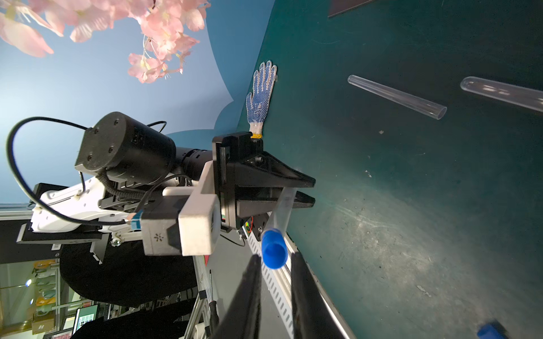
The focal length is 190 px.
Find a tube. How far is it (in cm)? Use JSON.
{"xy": [427, 107], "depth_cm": 24.0}
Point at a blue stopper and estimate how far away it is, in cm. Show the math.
Location: (274, 247)
Opposite edges: (262, 250), (286, 247)
Span in the image = sqrt((286 - 262)^2 + (250 - 247)^2) = 24 px
Real span ≈ 1.4 cm
Distance = focal length * real span / span in the image = 190 * 1.4 / 24 = 11.1 cm
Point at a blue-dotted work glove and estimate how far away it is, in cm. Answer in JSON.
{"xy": [264, 76], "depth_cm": 56.8}
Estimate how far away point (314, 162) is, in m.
0.379
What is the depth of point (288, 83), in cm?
48.0
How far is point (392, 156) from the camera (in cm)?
26.6
